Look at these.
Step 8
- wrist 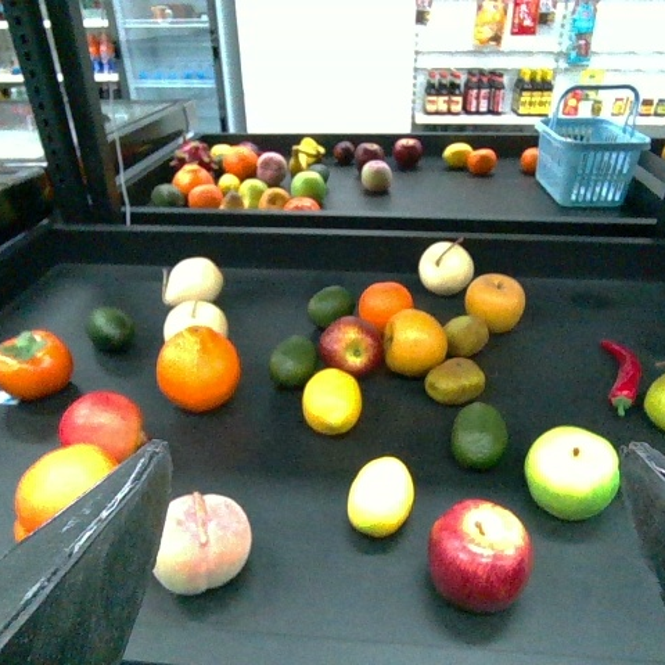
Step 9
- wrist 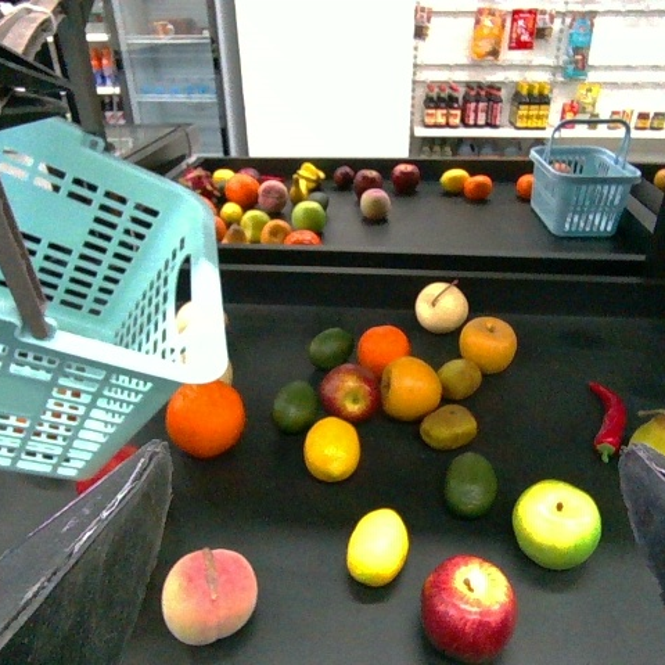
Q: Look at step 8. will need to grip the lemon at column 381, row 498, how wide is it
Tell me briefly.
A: My estimate is 0.060 metres.
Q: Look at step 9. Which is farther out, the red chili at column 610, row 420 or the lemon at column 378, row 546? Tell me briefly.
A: The red chili is farther.
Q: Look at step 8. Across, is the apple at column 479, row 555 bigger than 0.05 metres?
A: Yes
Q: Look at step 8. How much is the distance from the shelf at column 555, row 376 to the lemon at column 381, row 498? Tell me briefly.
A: Looks like 0.350 metres.
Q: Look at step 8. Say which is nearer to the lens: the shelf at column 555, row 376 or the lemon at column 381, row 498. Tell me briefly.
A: The lemon is closer.
